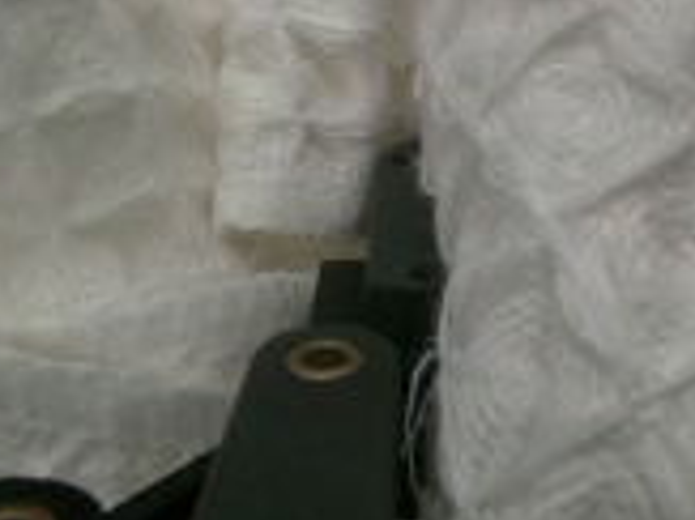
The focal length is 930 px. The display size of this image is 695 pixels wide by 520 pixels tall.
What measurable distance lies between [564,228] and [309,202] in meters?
0.057

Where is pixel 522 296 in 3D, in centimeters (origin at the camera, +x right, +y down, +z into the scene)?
(1.3, 0.3, 6.6)

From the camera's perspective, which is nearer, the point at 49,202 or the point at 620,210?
the point at 620,210

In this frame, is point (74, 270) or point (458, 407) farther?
point (74, 270)

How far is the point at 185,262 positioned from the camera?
0.423 feet

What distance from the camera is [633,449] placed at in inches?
2.38

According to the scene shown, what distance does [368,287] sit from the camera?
0.303ft

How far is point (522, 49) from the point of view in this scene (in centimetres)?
6.9

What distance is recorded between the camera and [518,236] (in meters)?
0.067

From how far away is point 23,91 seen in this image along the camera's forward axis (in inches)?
4.28

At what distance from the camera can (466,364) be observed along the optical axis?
7.0 cm

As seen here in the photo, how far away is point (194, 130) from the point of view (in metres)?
0.127

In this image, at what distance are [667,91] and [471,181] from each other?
0.054 ft

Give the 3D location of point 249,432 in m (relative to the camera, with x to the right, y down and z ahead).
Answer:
(-0.007, 0.013, 0.072)

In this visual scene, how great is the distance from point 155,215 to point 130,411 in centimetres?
2.5

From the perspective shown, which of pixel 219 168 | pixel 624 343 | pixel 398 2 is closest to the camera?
pixel 624 343

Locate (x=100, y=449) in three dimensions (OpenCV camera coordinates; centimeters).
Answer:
(-3.0, 2.3, 12.0)

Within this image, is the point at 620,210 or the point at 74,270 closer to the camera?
the point at 620,210

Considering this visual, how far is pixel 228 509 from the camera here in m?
0.064

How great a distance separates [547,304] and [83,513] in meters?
0.035

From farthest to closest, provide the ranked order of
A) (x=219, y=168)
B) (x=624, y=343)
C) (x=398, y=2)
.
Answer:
1. (x=219, y=168)
2. (x=398, y=2)
3. (x=624, y=343)

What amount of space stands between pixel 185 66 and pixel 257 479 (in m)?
0.074

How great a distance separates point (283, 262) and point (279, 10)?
36 millimetres
